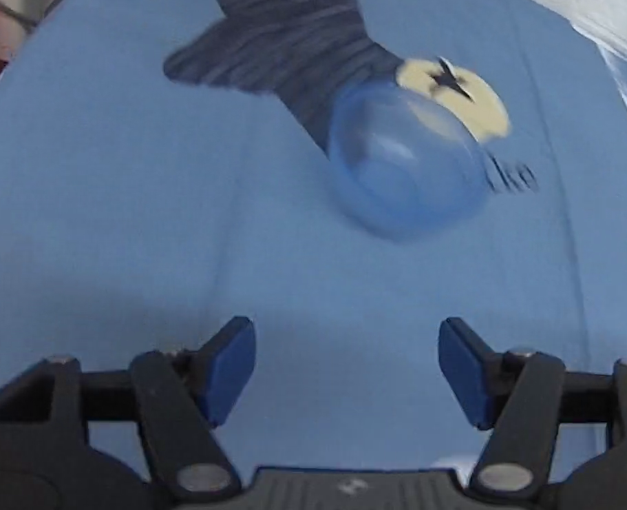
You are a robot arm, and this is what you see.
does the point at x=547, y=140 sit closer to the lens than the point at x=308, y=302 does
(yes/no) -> No
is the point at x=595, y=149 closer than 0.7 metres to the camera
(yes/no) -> Yes
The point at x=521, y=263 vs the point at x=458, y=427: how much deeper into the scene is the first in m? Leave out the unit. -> 0.070
